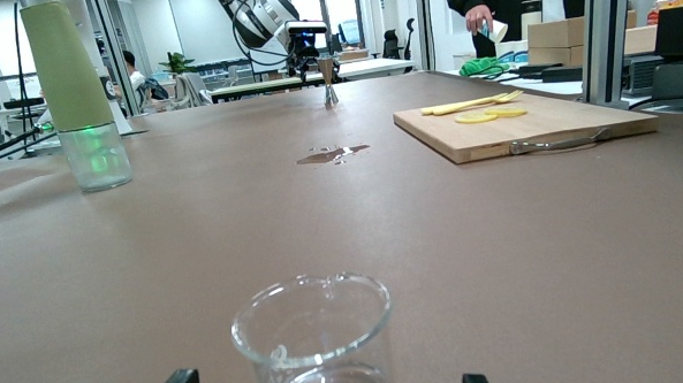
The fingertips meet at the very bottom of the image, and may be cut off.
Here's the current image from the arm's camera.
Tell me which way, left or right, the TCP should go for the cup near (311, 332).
left

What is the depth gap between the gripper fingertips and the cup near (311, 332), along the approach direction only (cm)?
5.9

